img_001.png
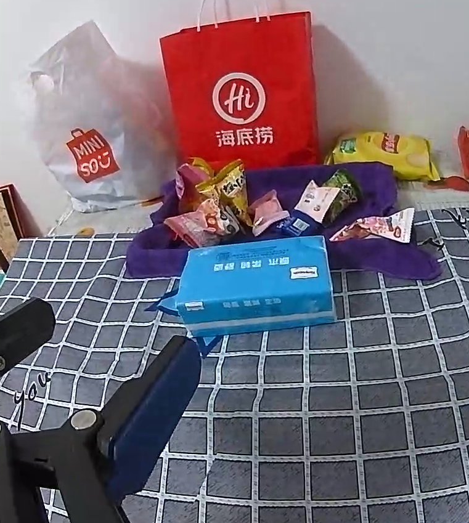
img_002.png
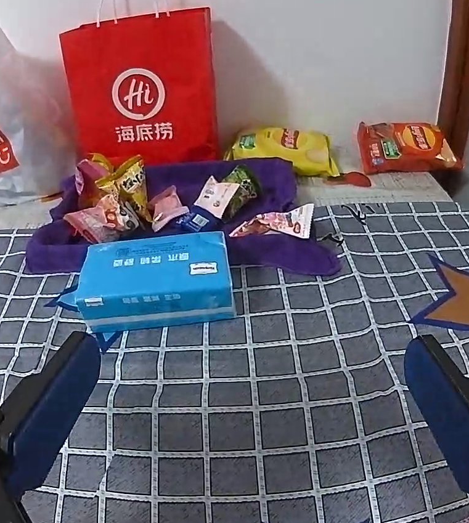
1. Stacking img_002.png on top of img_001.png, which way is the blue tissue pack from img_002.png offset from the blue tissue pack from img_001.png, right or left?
left
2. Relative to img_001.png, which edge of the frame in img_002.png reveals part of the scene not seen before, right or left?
right
